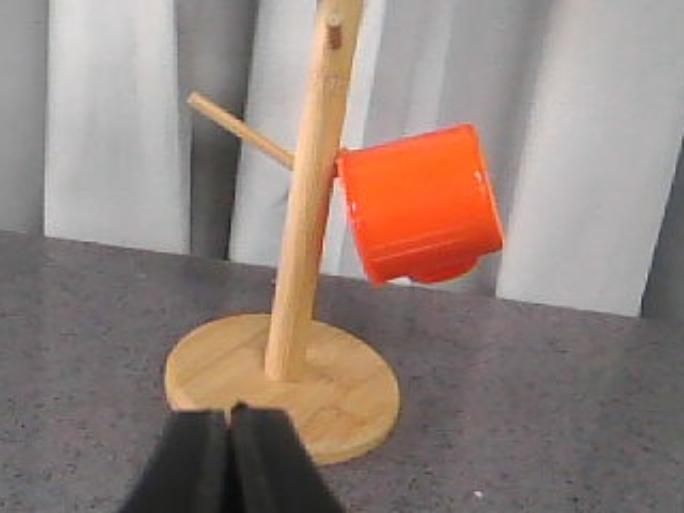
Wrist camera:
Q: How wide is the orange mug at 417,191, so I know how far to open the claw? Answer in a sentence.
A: The width of the orange mug at 417,191 is 67 millimeters.
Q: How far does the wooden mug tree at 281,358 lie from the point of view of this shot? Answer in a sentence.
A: The wooden mug tree at 281,358 sits 574 millimeters from the camera.
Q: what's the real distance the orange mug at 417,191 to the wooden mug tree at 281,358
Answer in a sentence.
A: The straight-line distance between the orange mug at 417,191 and the wooden mug tree at 281,358 is 129 millimeters.
